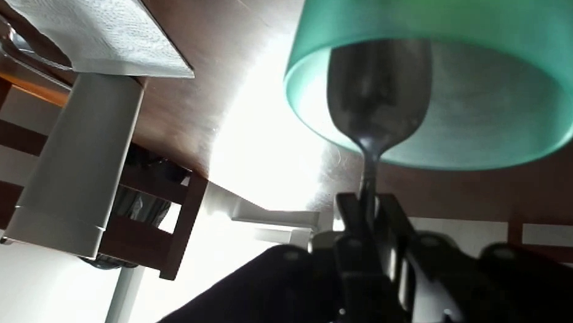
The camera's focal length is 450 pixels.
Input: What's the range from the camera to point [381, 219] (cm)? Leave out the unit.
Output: 15.3
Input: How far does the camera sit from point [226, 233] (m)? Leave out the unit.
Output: 1.937
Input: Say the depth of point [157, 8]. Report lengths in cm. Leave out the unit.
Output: 37.7
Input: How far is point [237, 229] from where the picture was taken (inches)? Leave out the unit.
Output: 75.1
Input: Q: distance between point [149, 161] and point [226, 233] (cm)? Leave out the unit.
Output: 110.3
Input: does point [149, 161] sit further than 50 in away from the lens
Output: no
